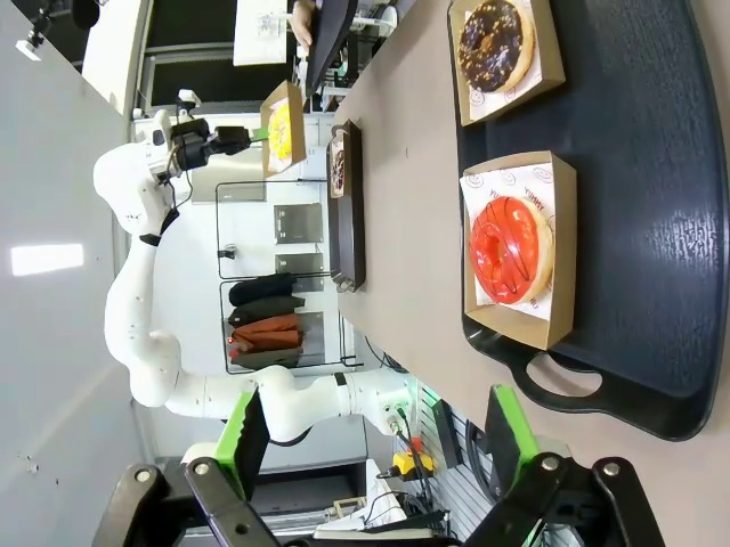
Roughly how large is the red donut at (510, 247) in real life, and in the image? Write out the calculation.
True size ~ 8.7 cm
Opposite edges: (512, 197), (512, 303)
Size in the image = 303 - 197 = 106 px
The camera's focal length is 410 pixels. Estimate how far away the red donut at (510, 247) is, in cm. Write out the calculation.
Distance = focal length * true size / size in the image = 410 * 8.7 / 106 = 33.7 cm
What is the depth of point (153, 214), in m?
0.69
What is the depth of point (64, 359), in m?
2.15
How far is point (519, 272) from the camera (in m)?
0.31
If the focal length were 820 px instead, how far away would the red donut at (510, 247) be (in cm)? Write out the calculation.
Distance = focal length * true size / size in the image = 820 * 8.7 / 106 = 67.3 cm
